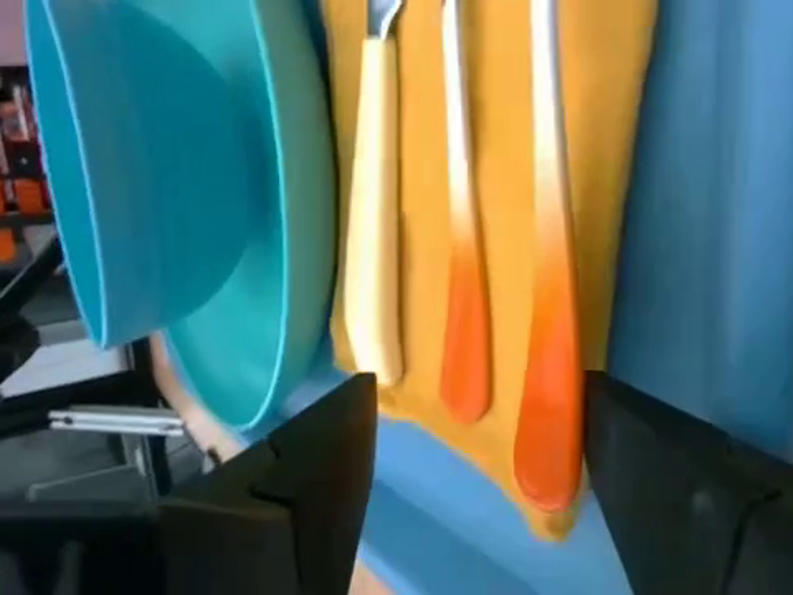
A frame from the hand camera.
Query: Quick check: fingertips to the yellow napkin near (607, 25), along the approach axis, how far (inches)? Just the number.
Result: 0.8
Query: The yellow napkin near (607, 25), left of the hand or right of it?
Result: right
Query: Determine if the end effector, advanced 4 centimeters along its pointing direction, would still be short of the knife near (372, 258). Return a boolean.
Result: True
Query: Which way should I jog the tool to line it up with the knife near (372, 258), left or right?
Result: left
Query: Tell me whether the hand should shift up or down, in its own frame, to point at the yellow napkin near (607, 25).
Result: up
